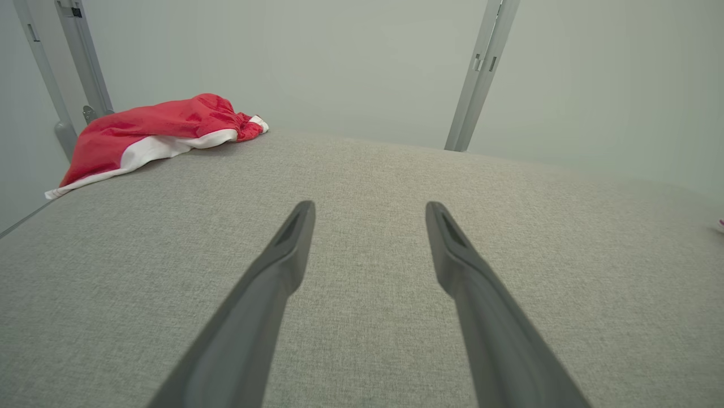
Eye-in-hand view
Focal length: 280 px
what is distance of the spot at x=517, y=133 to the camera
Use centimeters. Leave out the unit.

74.8

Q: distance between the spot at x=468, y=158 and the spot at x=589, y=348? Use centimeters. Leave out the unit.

30.5

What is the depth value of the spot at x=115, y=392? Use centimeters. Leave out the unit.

13.8

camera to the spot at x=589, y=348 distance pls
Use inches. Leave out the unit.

7.5

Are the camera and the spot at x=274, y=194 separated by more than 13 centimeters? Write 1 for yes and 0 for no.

1

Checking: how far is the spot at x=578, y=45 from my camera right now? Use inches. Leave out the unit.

24.2

